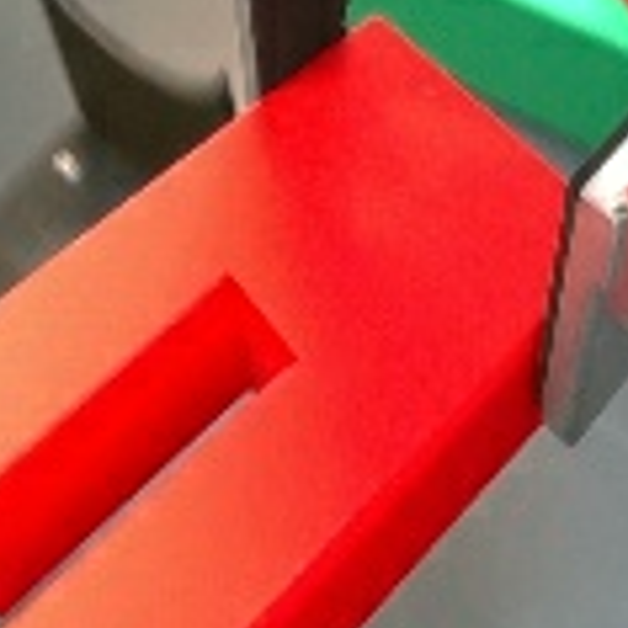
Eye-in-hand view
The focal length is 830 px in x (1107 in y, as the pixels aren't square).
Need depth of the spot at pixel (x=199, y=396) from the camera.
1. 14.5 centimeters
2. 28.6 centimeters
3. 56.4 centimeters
1. 14.5 centimeters
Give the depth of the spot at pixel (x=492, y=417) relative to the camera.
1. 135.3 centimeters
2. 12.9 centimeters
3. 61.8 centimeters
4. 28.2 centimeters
2. 12.9 centimeters
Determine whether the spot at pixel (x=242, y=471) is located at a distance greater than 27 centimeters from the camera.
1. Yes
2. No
2. No
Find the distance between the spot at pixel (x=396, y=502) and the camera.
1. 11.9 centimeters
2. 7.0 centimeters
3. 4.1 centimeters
1. 11.9 centimeters
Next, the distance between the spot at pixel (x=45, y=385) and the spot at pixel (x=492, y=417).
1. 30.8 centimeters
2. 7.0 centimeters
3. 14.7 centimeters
2. 7.0 centimeters
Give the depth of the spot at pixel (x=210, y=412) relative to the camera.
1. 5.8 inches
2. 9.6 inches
1. 5.8 inches
